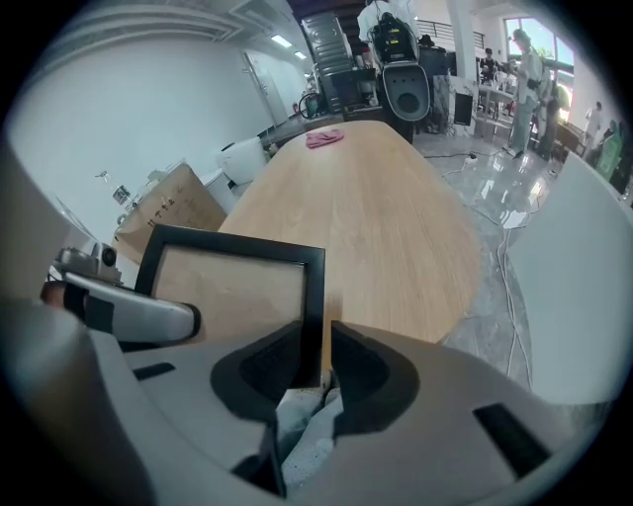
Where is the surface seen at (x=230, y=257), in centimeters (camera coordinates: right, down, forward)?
(-6.1, 0.5, 10.0)

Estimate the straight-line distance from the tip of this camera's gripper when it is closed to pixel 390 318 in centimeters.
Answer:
8.3

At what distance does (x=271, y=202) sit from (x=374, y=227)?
0.230 meters

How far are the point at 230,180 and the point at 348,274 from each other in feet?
7.396

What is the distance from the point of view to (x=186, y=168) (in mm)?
641

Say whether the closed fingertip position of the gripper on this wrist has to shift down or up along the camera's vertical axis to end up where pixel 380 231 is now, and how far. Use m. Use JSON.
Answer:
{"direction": "up", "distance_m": 0.078}

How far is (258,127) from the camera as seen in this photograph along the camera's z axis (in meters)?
2.234

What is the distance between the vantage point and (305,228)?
234mm

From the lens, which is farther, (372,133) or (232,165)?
(232,165)

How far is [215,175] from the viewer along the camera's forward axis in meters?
1.001

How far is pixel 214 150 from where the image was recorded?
1455 millimetres

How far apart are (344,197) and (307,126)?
2.498m

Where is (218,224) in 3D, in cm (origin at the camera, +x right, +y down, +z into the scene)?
(-64.9, -17.2, 88.3)

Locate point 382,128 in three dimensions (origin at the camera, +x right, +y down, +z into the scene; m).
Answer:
(0.259, -0.473, 0.453)

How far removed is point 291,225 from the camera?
0.248 metres

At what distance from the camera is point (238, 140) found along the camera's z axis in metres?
1.824

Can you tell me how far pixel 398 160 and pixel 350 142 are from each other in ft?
0.701

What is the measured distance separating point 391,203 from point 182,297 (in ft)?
0.900

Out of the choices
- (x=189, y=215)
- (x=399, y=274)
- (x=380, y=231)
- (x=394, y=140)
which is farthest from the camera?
(x=189, y=215)

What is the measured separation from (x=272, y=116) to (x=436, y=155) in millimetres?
3393

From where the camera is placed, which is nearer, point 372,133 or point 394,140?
point 394,140

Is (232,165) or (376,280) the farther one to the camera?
(232,165)

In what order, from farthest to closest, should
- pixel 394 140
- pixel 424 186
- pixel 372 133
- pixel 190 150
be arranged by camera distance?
1. pixel 190 150
2. pixel 372 133
3. pixel 394 140
4. pixel 424 186

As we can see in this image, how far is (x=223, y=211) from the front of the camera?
0.941 m

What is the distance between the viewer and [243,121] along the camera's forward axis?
1857 millimetres

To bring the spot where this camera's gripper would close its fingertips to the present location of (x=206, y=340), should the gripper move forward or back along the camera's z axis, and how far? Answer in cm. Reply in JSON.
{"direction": "back", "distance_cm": 2.7}

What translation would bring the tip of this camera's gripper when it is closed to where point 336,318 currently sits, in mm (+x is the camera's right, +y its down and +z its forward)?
(29, 17, 36)
